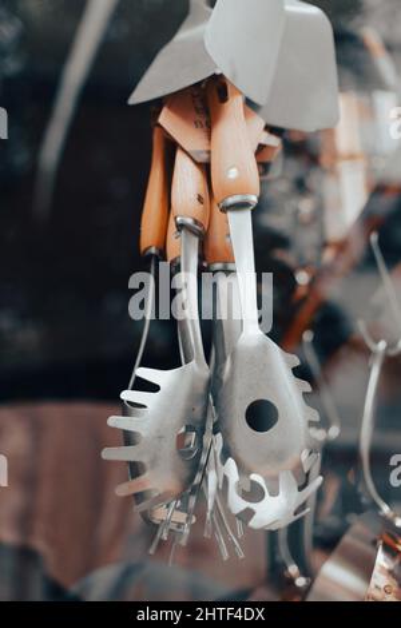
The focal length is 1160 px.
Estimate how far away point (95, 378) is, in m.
1.111
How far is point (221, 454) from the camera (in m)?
0.865
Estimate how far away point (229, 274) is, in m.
0.907
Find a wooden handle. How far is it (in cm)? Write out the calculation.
Pixel: (230, 144)
Opposite edges: (221, 78), (233, 207)
Span in pixels = √((233 − 221)² + (207 − 78)²) = 130 px
Real span ≈ 10.0 cm
Depth = focal length × real span ÷ span in pixels = 1160 × 10.0 ÷ 130 = 89.2 cm
